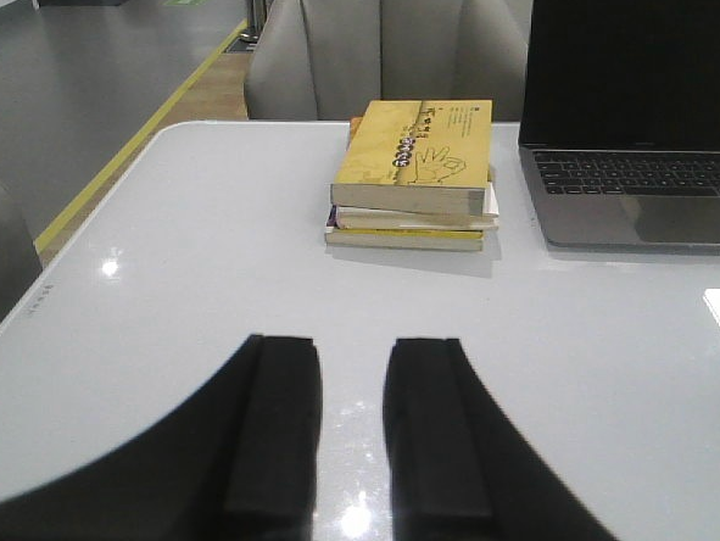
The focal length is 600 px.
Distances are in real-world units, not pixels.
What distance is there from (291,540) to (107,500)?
23 millimetres

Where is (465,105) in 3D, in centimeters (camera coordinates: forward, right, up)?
(68.6, 12.3, 19.1)

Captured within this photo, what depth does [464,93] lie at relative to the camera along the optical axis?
40.61 inches

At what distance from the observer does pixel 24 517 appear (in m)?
0.061

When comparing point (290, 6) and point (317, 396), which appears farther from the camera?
point (290, 6)

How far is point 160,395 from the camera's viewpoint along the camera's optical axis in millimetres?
440

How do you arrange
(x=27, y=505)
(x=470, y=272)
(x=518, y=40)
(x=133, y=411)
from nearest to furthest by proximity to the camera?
(x=27, y=505) → (x=133, y=411) → (x=470, y=272) → (x=518, y=40)

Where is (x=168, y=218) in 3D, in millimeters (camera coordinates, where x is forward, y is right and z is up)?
(634, -204, 55)

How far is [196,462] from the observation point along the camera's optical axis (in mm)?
74

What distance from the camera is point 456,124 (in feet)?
2.116

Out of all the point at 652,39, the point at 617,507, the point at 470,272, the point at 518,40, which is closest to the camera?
the point at 617,507

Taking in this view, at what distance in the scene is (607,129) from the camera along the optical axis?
71.4 cm

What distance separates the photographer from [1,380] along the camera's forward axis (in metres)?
0.454

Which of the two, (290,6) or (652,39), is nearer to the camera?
(652,39)

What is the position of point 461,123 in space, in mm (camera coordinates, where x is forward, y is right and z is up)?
(647, 110, 160)

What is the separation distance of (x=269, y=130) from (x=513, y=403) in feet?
1.717

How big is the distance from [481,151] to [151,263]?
33.9cm

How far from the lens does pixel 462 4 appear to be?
99.2 centimetres

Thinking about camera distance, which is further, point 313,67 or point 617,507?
point 313,67

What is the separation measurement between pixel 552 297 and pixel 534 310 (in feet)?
0.078

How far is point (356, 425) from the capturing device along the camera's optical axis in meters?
0.415

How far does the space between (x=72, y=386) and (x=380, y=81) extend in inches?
31.43

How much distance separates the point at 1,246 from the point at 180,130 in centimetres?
26.3
